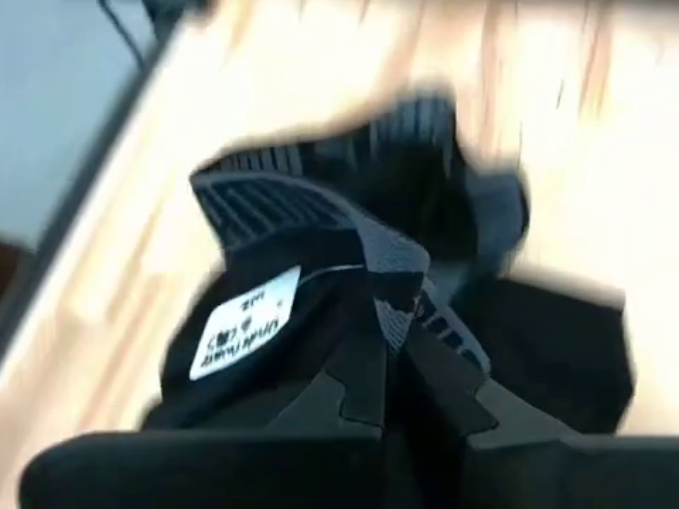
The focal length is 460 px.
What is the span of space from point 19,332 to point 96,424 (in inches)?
2.99

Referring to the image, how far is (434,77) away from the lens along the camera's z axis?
1.020 feet

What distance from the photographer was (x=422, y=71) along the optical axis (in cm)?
31.4

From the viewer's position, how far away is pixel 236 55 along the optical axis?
0.337 metres

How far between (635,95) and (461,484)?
1.033ft

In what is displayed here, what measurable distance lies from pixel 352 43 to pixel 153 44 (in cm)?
15.3

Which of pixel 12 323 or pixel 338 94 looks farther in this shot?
pixel 338 94

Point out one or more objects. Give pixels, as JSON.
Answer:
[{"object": "ribbed waistband", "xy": [381, 262]}, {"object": "white tag", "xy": [248, 325]}]

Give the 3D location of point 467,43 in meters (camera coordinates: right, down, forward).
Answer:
(0.091, -0.150, 0.321)

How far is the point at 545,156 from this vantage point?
277mm

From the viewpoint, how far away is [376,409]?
63 mm

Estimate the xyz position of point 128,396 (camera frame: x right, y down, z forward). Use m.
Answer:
(-0.111, 0.075, 0.240)

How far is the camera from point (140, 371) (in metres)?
0.245

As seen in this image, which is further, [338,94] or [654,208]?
[338,94]

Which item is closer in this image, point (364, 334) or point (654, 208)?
point (364, 334)

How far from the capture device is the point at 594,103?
0.288 meters

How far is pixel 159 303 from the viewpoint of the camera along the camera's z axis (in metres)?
0.261

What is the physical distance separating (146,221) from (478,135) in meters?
0.215
